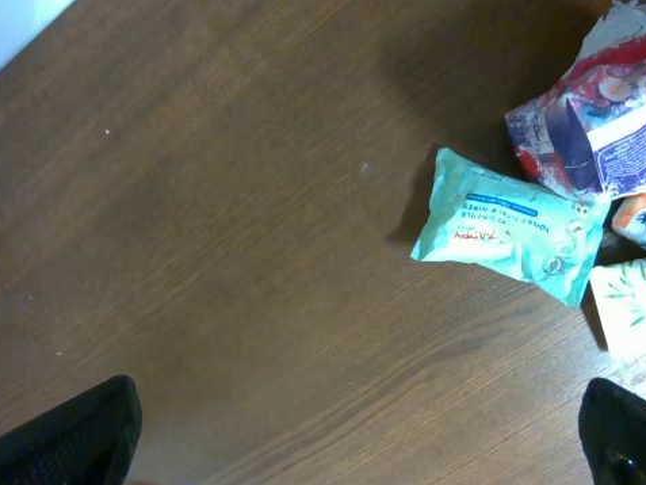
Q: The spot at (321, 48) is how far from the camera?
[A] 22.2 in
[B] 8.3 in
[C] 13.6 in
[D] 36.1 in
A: [C]
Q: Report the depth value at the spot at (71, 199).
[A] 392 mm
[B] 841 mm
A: [A]
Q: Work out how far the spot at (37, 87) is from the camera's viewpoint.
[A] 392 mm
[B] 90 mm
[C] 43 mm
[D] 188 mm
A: [A]
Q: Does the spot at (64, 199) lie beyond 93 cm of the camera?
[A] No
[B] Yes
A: [A]
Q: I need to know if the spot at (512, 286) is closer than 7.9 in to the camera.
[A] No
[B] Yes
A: [A]
